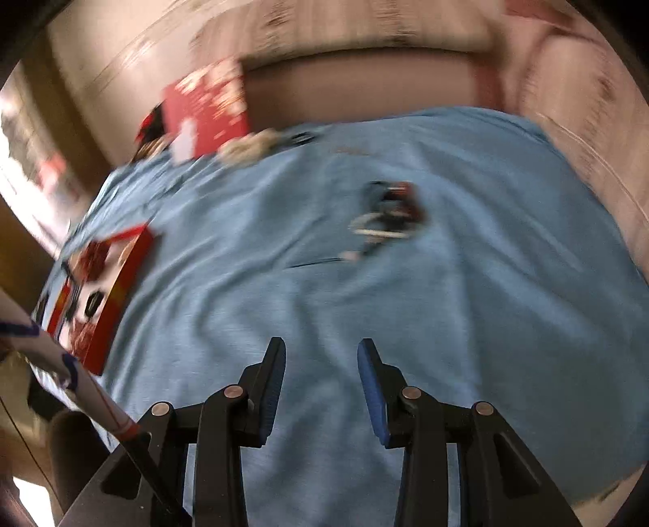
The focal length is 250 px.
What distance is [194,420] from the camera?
0.064 m

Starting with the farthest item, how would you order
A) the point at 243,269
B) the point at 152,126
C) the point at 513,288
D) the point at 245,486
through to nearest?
the point at 152,126 > the point at 243,269 > the point at 513,288 > the point at 245,486

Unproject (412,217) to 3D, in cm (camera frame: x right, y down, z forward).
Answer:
(10.3, -7.0, 26.3)

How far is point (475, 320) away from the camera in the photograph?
17.6 centimetres

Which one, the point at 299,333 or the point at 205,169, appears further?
the point at 205,169

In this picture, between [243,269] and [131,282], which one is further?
[131,282]

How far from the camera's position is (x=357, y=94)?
453 millimetres

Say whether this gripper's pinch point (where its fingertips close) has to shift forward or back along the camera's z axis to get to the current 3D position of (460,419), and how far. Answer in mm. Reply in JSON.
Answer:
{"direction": "back", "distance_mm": 67}

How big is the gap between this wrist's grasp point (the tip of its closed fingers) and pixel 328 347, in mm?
70

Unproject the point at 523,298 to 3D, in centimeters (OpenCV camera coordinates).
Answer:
(18.5, 1.8, 17.1)

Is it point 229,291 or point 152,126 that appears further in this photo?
point 152,126

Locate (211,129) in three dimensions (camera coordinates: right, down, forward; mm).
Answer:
(-258, -352, 469)

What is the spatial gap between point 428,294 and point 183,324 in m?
0.248

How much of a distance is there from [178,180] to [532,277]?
2.100 ft

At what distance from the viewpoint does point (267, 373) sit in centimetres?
9.2

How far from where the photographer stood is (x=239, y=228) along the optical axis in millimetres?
307

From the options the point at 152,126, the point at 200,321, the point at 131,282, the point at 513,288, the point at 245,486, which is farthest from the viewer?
the point at 152,126

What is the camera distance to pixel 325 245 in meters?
0.266

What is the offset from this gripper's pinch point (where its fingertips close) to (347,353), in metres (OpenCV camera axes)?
(0.020, 0.022, 0.060)

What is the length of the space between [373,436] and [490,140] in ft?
1.634

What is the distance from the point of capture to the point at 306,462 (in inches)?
5.65

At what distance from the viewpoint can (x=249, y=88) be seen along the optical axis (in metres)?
0.464

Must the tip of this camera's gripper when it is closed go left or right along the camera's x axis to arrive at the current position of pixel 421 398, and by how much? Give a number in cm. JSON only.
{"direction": "right", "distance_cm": 3.2}

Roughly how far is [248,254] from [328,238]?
0.093 metres

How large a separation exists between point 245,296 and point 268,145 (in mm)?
319

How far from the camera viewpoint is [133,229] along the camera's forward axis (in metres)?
0.348

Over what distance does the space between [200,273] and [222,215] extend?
10.2 cm
